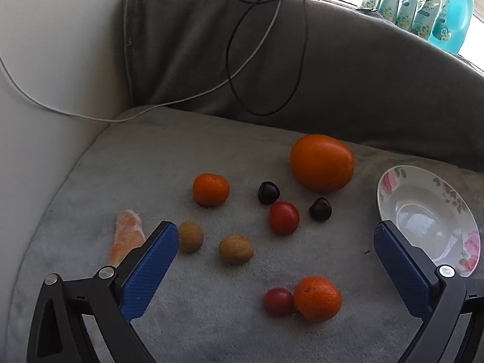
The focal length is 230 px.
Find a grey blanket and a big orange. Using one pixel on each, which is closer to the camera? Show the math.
Grey blanket: pixel (205, 327), depth ~ 13.5 cm
Big orange: pixel (322, 162), depth ~ 24.0 cm
Comparison: 13.5 < 24.0
Answer: grey blanket
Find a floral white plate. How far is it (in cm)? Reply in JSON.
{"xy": [416, 199], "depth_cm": 27.6}
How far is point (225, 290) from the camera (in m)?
0.164
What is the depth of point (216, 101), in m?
0.344
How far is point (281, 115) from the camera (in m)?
0.357
